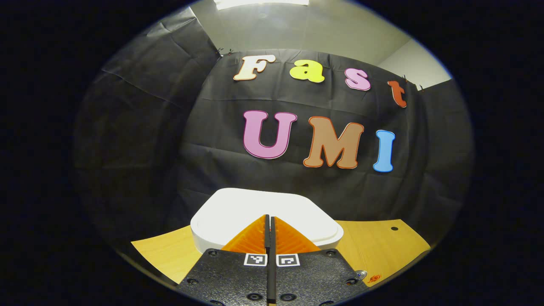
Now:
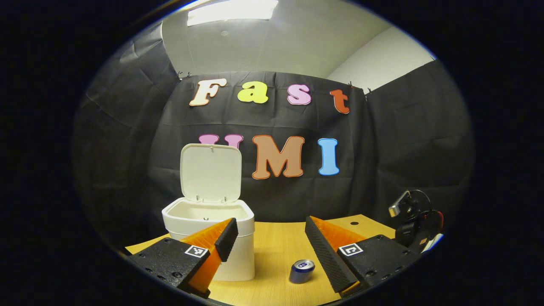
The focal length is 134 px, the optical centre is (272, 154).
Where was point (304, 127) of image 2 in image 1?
[364, 114]
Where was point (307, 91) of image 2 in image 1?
[365, 76]
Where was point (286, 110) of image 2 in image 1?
[344, 93]
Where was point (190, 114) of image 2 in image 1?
[234, 88]
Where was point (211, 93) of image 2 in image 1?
[259, 68]
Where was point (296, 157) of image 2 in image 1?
[354, 146]
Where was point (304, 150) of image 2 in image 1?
[361, 140]
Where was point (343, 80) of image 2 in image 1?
[396, 73]
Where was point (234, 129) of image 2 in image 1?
[286, 107]
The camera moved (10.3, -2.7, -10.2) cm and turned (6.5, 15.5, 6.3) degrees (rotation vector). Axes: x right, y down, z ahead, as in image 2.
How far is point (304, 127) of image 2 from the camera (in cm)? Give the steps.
Match in image 1: (364, 114)
Lens distortion: too large to triangulate
Depth by eye ≈ 86.6 cm
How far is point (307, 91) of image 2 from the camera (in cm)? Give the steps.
Match in image 1: (365, 76)
Lens distortion: too large to triangulate
Depth by eye ≈ 90.1 cm
